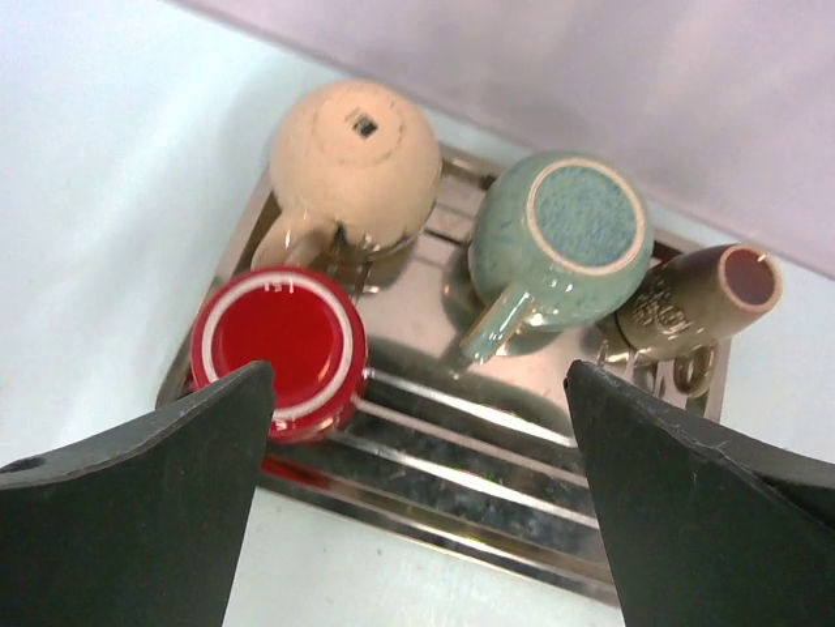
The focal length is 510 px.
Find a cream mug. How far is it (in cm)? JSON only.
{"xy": [355, 160], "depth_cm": 26.7}
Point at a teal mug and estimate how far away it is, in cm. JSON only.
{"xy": [561, 248], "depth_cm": 27.8}
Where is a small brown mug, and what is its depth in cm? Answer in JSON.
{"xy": [697, 299], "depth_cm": 29.9}
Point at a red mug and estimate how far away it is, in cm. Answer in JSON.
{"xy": [285, 316], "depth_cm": 24.5}
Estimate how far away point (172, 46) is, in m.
0.366
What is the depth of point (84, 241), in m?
0.322
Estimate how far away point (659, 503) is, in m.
0.093
